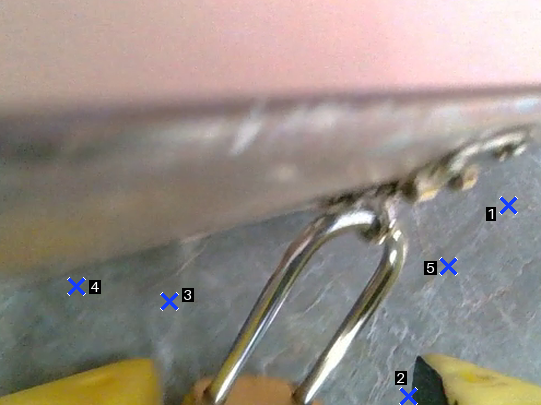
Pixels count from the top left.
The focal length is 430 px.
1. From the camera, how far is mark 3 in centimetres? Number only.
10.6
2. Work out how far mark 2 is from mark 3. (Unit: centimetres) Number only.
8.8
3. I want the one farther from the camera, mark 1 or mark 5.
mark 1
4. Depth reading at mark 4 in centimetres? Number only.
9.6
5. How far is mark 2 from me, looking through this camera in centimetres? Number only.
13.9
